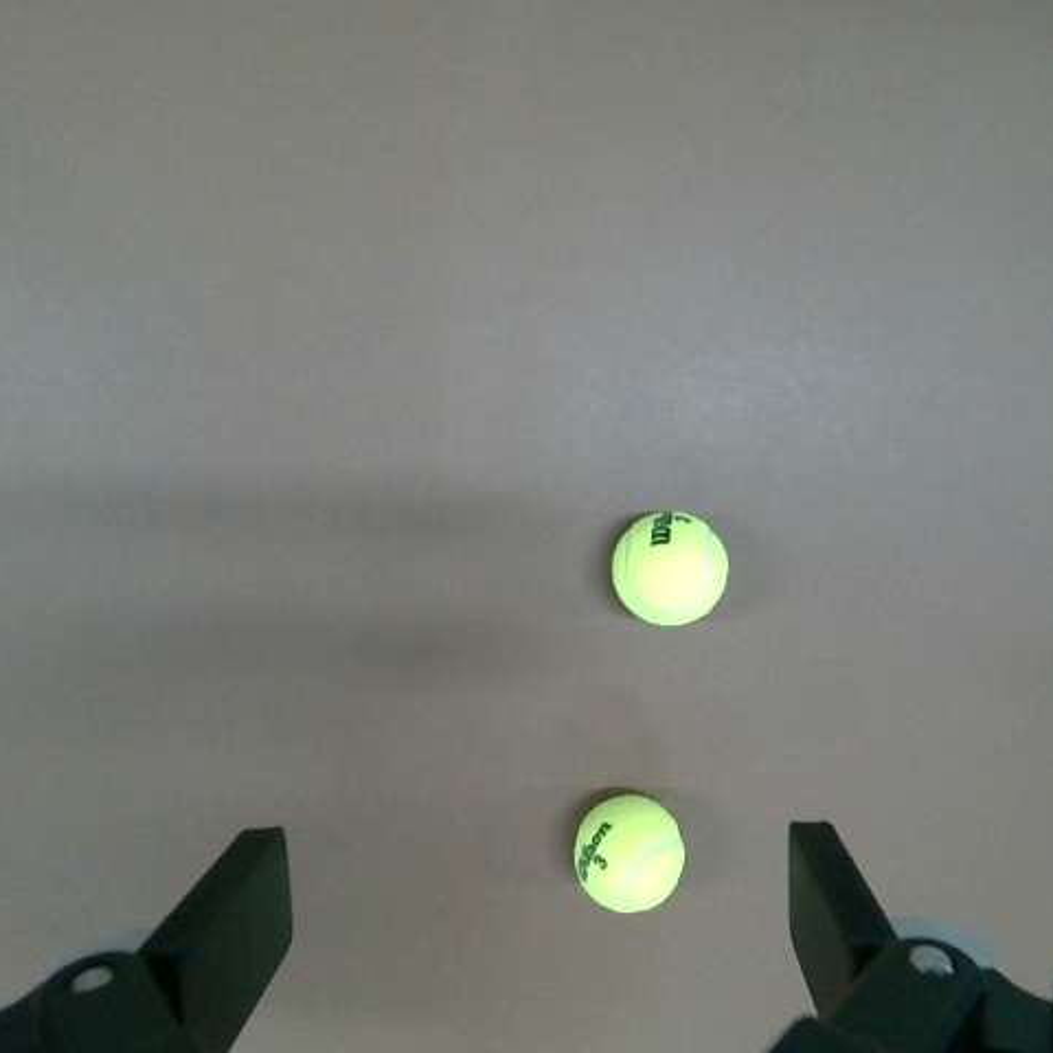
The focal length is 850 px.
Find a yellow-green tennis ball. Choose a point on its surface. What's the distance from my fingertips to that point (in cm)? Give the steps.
Where the fingertips would meet: pixel (539, 839), depth ≈ 16.4 cm
Yellow-green tennis ball: pixel (630, 856), depth ≈ 49.5 cm
Ahead = object depth − fingertip depth = 49.5 − 16.4 = 33.1 cm
Right of the fingertips ≈ 3.2 cm
Down from the fingertips ≈ 13.1 cm
Distance = √(ahead² + right² + down²) = √(33.1² + 3.2² + 13.1²) = 35.7 cm
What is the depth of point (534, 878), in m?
0.556
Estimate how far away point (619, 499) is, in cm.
53.0
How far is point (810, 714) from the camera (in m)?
0.550
